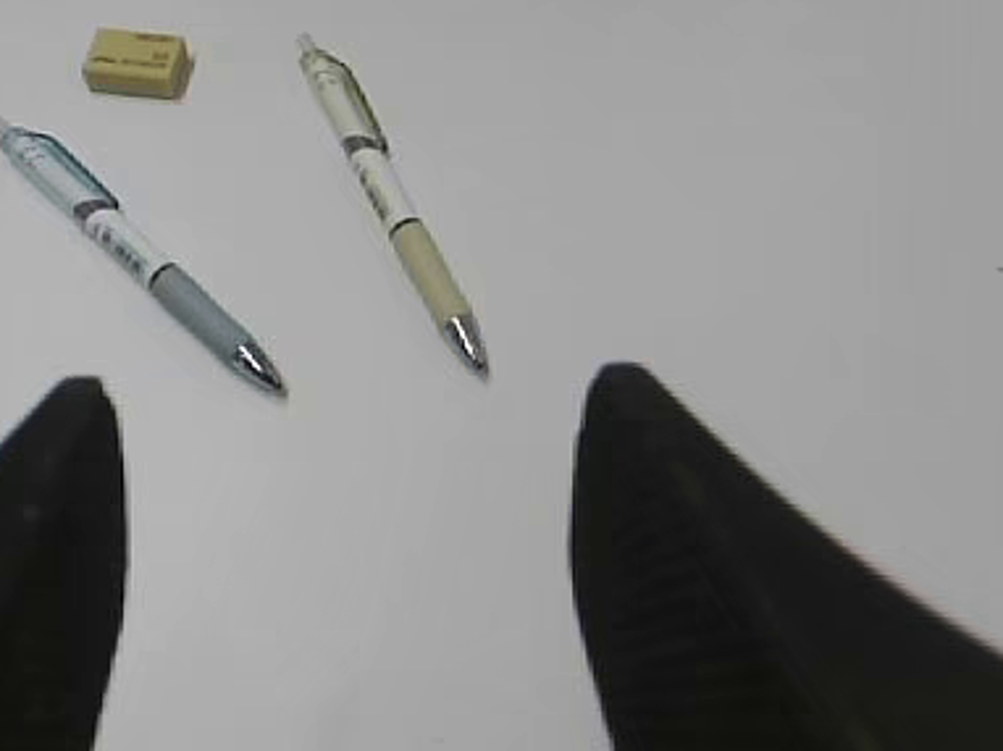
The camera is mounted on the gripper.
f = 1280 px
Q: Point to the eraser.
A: 137,59
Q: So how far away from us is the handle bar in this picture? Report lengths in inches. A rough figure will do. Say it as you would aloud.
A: Can't see any handle bar
